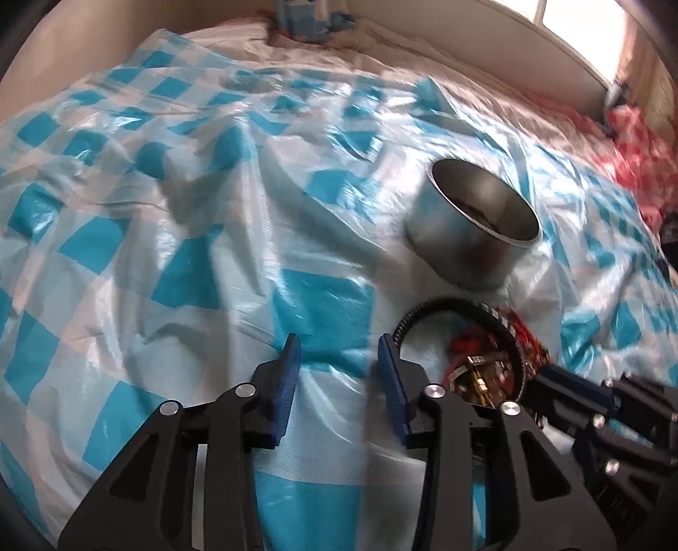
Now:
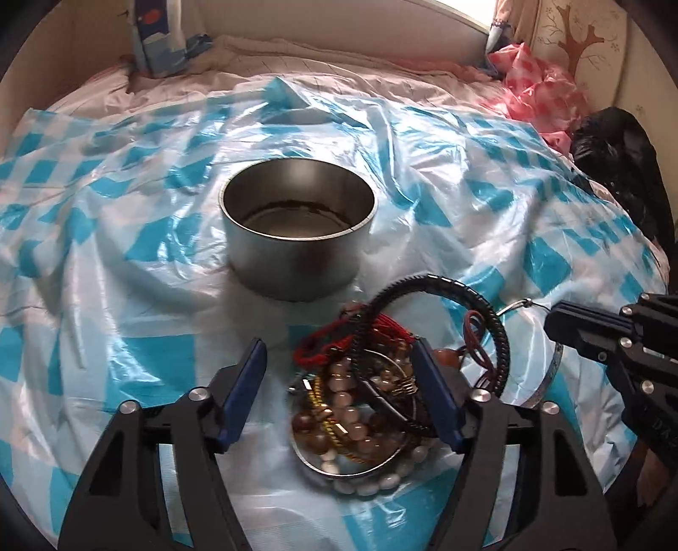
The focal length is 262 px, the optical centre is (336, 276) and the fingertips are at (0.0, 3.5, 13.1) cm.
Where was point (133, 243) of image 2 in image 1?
[307, 182]
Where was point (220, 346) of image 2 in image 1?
[399, 306]
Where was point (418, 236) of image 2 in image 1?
[553, 267]
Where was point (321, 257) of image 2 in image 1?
[495, 257]
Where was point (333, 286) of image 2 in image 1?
[490, 284]
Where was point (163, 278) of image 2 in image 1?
[349, 225]
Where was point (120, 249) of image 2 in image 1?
[295, 182]
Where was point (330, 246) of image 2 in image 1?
[506, 251]
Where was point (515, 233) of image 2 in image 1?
[611, 292]
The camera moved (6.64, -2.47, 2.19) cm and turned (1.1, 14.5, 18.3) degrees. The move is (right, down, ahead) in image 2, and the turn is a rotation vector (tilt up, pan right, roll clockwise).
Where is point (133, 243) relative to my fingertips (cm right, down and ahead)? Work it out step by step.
In image 1: (307, 182)
Lens distortion: too large to triangulate
Depth by eye ~ 15.3 cm
Right of the camera ~ -15.4 cm
Down from the camera ~ -2.5 cm
From the fingertips = (right, down, depth) - fingertips = (-15.4, -2.5, 15.3) - (0.0, 3.5, 13.1) = (-15.4, -6.0, 2.2) cm
If I closed now, would that point be between the fingertips? no
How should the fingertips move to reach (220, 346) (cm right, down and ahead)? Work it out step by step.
In image 1: (399, 306)
Lens distortion: too large to triangulate
Depth by eye ~ 13.0 cm
Right of the camera ~ -6.4 cm
Down from the camera ~ 3.9 cm
From the fingertips = (right, down, depth) - fingertips = (-6.4, 3.9, 13.0) - (0.0, 3.5, 13.1) = (-6.4, 0.4, -0.1) cm
If I closed now, would that point be between the fingertips? no
